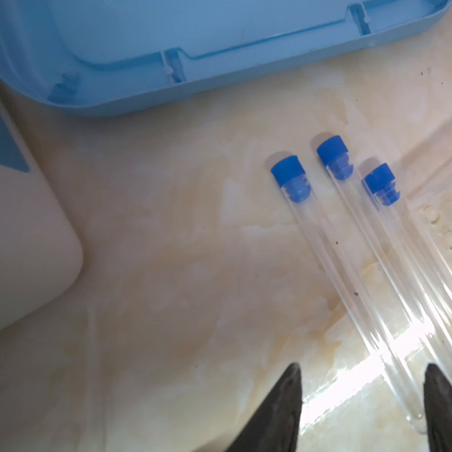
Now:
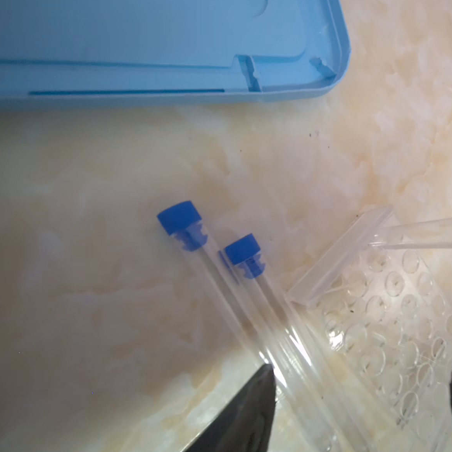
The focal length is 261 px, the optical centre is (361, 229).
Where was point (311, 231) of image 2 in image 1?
[427, 174]
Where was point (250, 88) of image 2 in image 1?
[361, 34]
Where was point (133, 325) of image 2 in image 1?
[286, 254]
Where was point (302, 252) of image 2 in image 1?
[418, 196]
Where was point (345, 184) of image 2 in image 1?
out of view
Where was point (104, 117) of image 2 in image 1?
[256, 87]
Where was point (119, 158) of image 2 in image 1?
[268, 119]
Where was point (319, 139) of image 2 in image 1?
[431, 76]
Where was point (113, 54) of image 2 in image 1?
[258, 31]
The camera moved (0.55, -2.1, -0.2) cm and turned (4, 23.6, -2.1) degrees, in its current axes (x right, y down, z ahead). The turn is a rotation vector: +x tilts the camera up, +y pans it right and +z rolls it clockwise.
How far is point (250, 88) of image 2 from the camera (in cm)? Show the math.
Match in image 1: (361, 34)
Lens distortion: small, but non-square pixels can throw off triangulation
Estimated depth: about 15.0 cm
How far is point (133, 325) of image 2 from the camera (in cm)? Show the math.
Match in image 1: (286, 254)
Lens distortion: small, but non-square pixels can throw off triangulation
Estimated depth: about 11.7 cm
